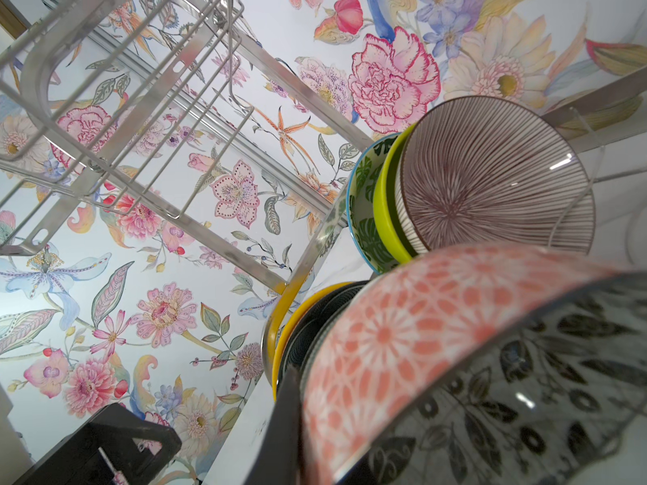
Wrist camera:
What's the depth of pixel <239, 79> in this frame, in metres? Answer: The depth of pixel <239, 79> is 0.539 m.
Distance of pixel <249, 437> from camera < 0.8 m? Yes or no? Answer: yes
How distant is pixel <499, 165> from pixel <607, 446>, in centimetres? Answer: Measured point to point, pixel <607, 446> and pixel <499, 165> are 14.6 cm apart.
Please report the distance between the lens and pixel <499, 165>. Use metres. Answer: Pixel <499, 165> has a depth from the camera of 0.191 m.
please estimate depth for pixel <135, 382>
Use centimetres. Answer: In this image, the depth of pixel <135, 382> is roughly 65.7 cm.
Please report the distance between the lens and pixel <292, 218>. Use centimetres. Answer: Pixel <292, 218> lies at roughly 80.4 cm from the camera.
